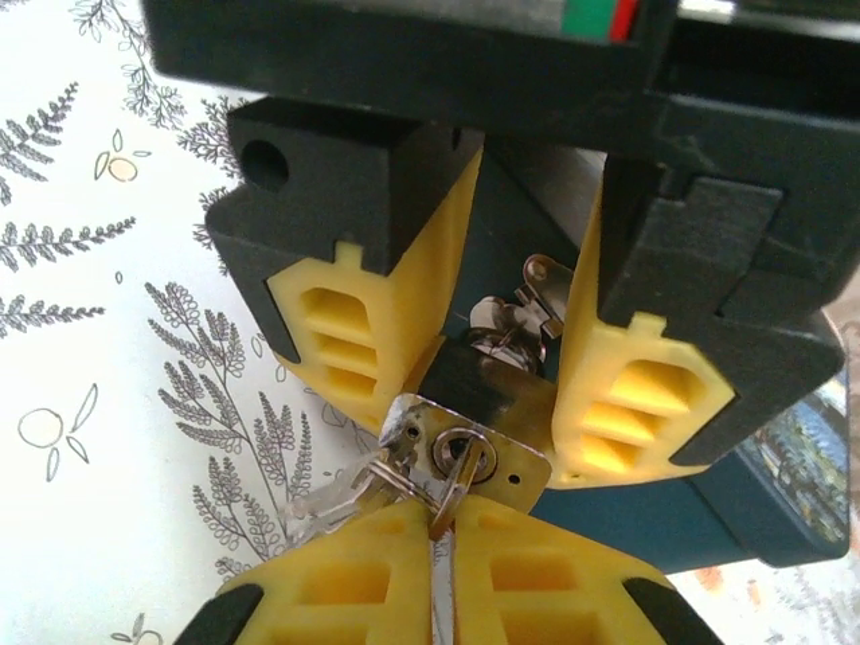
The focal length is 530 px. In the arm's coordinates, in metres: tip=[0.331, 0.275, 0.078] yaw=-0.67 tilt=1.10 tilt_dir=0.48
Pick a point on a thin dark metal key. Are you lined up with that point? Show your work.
Thin dark metal key: at (464, 469)
Going straight down, the gripper lands at: (287, 554)
Gap right in the picture ≈ -0.001 m
Gap up in the picture ≈ 0.007 m
Picture right, in the arm's axes = (cos(yaw), sin(yaw)) = (cos(-0.67), sin(-0.67)) = (0.784, -0.621)
Picture up, in the arm's axes = (-sin(yaw), cos(yaw)) = (0.621, 0.784)
Move = gap right * picture right + gap up * picture up = -0.001 * (0.784, -0.621) + 0.007 * (0.621, 0.784) = (0.004, 0.006) m
Target = tip + move = (0.331, 0.275) + (0.004, 0.006) = (0.335, 0.281) m
Length of the move = sqrt(0.004^2 + 0.006^2) = 0.007 m
Lined up (within 0.02 m)? 0.007 < 0.02, so yes
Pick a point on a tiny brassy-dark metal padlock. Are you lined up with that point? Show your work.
Tiny brassy-dark metal padlock: at (508, 458)
Going straight down, the gripper lands at: (287, 554)
Gap right in the picture ≈ 0.007 m
Gap up in the picture ≈ 0.009 m
Picture right, in the arm's axes = (cos(yaw), sin(yaw)) = (cos(-0.67), sin(-0.67)) = (0.784, -0.621)
Picture up, in the arm's axes = (-sin(yaw), cos(yaw)) = (0.621, 0.784)
Move = gap right * picture right + gap up * picture up = 0.007 * (0.784, -0.621) + 0.009 * (0.621, 0.784) = (0.011, 0.003) m
Target = tip + move = (0.331, 0.275) + (0.011, 0.003) = (0.342, 0.278) m
Length of the move = sqrt(0.011^2 + 0.003^2) = 0.011 m
Lined up (within 0.02 m)? 0.011 < 0.02, so yes
